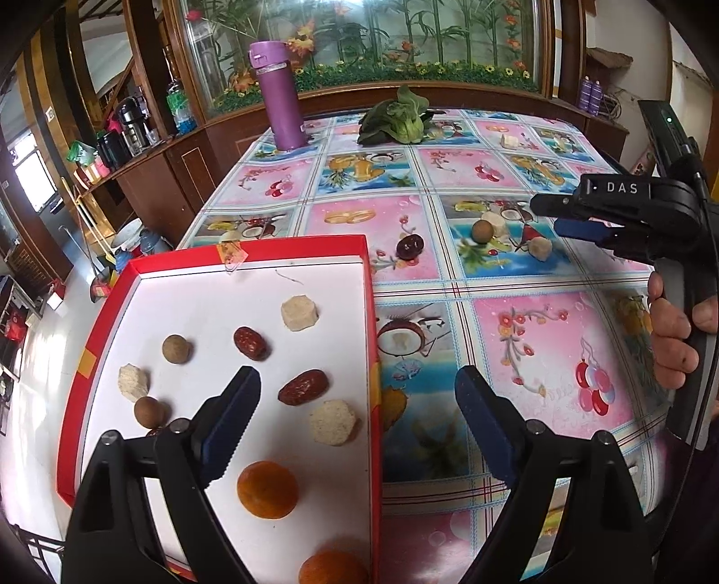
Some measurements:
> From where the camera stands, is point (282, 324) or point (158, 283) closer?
point (282, 324)
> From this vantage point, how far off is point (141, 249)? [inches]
46.9
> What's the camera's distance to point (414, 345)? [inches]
7.2
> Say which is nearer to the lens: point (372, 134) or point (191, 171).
point (372, 134)
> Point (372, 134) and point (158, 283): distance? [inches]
14.3
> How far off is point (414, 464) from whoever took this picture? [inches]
5.3
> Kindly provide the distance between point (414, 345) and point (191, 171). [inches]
57.8
